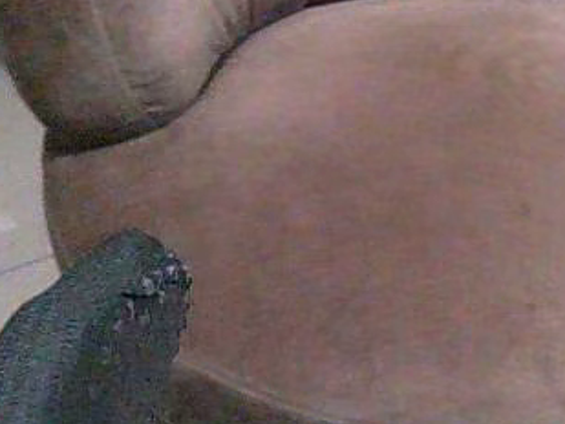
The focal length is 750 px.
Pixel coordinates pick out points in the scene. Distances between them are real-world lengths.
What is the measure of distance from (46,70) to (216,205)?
0.530 feet

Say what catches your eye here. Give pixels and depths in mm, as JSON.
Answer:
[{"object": "sofa seat", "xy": [500, 178], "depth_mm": 556}]

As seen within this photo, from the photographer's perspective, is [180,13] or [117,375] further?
[180,13]

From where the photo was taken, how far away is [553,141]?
0.58 metres

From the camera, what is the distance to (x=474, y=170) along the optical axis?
1.840ft

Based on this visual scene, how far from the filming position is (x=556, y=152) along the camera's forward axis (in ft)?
1.89

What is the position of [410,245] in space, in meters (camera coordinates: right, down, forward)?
(0.091, 0.025, 0.521)

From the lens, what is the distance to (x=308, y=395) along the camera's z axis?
48.7 centimetres

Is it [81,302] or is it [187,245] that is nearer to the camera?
[81,302]

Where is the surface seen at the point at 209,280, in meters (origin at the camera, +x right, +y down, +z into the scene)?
(-0.051, 0.049, 0.535)

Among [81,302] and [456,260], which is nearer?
[81,302]

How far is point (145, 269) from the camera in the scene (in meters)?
0.09

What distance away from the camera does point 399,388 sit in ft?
1.56

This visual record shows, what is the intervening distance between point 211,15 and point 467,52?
0.24m

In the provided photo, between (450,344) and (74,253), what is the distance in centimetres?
30.3

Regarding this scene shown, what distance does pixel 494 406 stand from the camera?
0.47 meters

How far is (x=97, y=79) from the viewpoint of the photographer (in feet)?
1.93
